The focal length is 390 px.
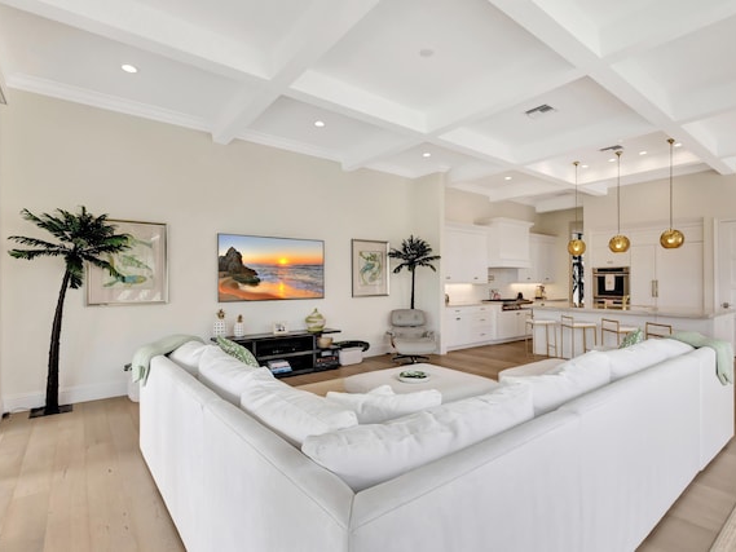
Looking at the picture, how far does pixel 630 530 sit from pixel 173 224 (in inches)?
192

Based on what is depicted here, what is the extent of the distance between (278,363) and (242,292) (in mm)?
1037

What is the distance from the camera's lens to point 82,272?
153 inches

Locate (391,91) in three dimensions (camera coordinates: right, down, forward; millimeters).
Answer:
(241, -1891, 4022)

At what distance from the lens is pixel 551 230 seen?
31.8 feet

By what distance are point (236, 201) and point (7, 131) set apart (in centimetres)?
220

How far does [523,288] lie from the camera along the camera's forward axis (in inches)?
364

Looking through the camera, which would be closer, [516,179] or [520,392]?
[520,392]

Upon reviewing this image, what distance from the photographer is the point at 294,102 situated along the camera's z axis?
4349 millimetres

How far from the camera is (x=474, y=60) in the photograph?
3.46 m

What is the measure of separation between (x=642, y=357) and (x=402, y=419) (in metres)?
1.81

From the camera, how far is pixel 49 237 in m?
4.05

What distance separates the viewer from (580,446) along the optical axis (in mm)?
1477

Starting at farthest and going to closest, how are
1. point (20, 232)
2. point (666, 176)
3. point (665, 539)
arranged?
point (666, 176), point (20, 232), point (665, 539)

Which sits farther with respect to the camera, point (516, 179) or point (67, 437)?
point (516, 179)

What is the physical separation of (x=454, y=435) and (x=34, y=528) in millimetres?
2379

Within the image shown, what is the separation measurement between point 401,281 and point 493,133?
2.86 m

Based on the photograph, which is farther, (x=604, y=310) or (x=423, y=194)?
(x=423, y=194)

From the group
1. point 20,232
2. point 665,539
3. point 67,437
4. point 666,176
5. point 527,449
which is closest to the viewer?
point 527,449

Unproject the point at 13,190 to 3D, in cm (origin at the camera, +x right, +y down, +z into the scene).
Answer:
(-340, -82, 388)

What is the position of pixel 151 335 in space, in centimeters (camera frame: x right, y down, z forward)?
(-246, 68, 457)

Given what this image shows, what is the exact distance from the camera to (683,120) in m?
4.04

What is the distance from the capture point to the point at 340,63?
11.6ft
